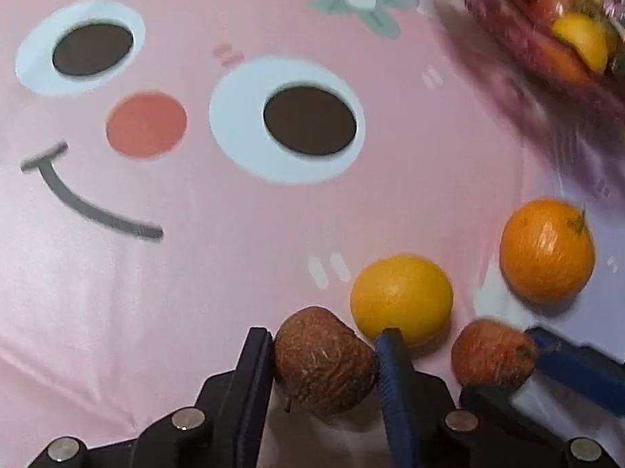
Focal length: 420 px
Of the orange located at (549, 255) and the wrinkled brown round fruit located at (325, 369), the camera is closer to the wrinkled brown round fruit.
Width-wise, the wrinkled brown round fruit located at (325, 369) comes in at 3.1 centimetres.
